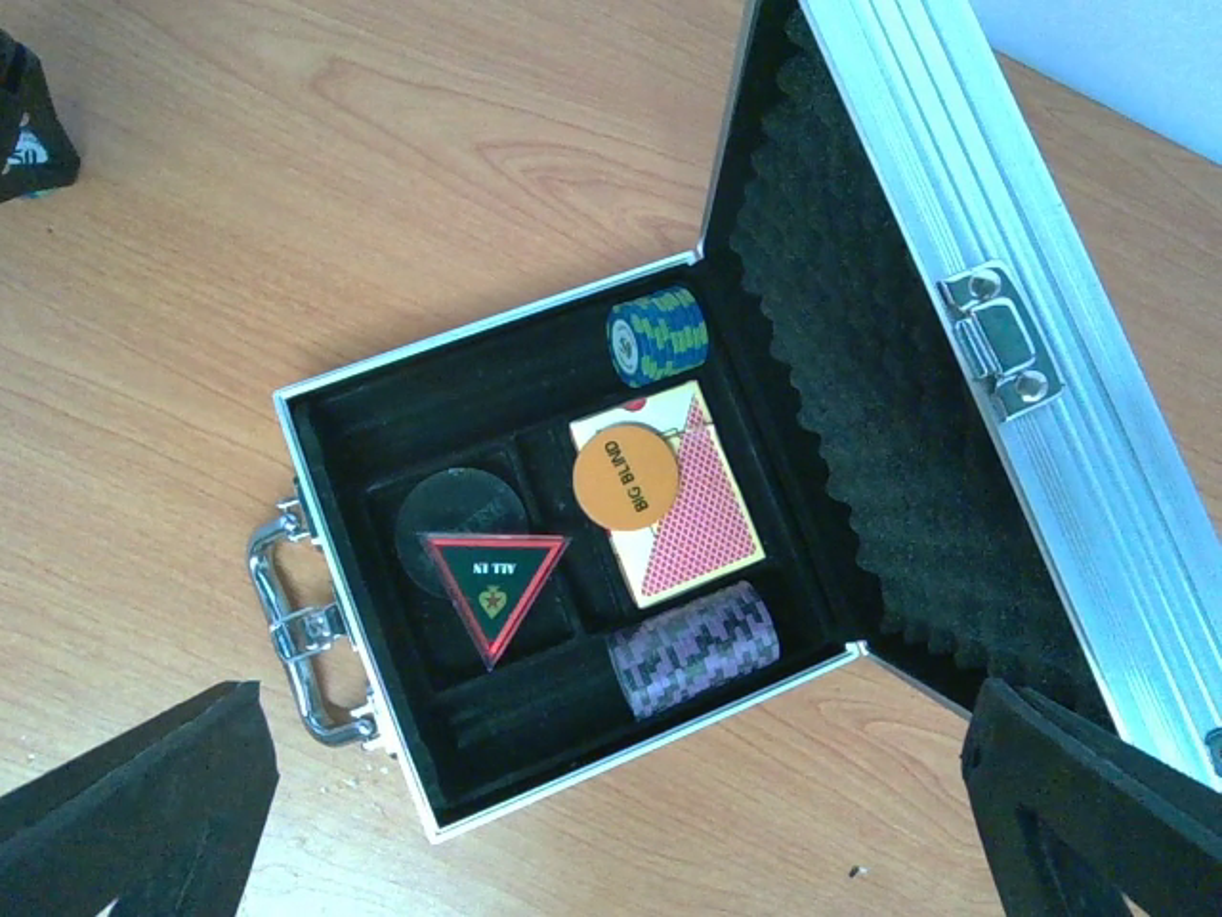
estimated width of the poker chip @ (655, 333) (cm) = 5
nearer the camera, the case or the poker chip @ (655, 333) = case
width of the orange disc in scene (cm) = 5
the orange disc depth (from camera) (cm) = 34
